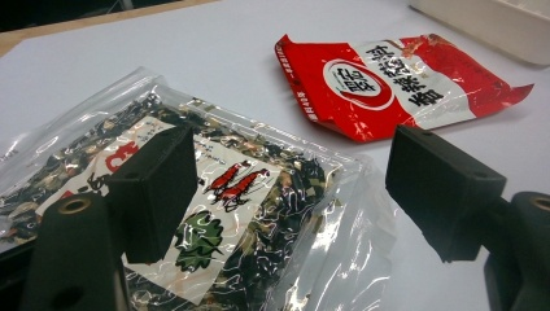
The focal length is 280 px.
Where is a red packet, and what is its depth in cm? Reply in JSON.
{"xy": [396, 83], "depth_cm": 28.5}
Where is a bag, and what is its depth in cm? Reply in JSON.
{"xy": [213, 214], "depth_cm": 16.9}
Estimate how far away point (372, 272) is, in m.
0.166
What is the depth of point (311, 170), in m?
0.202
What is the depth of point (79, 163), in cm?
19.1
